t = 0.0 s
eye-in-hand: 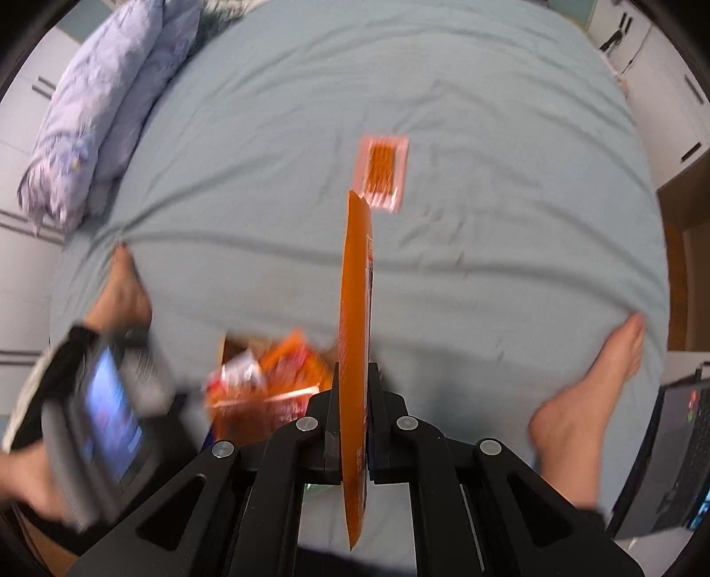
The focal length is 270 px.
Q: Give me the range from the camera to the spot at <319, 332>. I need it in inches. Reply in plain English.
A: It's roughly 12.9 in from the lens.
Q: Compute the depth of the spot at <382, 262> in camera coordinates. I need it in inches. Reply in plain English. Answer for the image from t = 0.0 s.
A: That's 12.8 in.
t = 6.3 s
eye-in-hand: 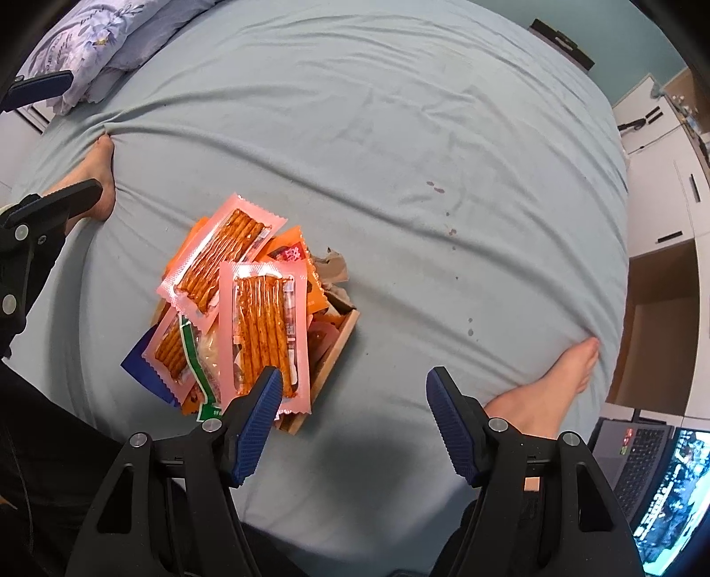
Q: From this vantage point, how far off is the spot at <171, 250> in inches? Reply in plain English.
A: Close to 11.7 in.
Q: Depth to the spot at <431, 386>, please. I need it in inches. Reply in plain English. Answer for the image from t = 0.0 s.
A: 11.6 in, roughly.
